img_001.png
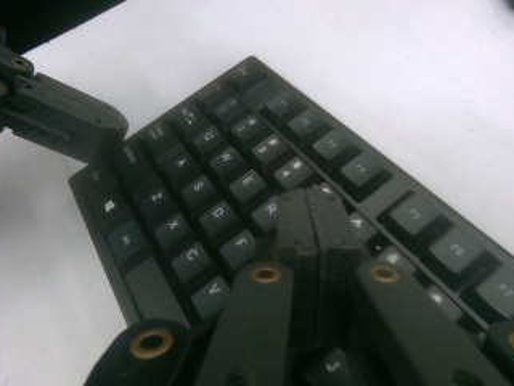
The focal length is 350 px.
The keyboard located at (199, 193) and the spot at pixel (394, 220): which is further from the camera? the keyboard located at (199, 193)
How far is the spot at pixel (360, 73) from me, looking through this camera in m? 0.208 meters
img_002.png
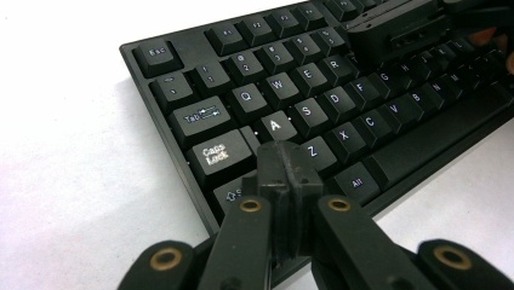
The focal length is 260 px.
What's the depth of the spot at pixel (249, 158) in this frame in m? 0.111 meters
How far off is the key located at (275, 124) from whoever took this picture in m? 0.120 meters
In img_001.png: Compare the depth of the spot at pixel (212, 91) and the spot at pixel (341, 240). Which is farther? the spot at pixel (212, 91)
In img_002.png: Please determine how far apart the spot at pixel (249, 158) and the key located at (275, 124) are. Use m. 0.020 meters
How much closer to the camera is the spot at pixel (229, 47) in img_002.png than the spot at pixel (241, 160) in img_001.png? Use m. 0.028 meters
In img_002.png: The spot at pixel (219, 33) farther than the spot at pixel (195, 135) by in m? 0.027 meters
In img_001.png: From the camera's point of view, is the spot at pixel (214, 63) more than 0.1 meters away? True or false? true
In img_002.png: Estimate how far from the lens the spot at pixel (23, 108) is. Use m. 0.123 meters
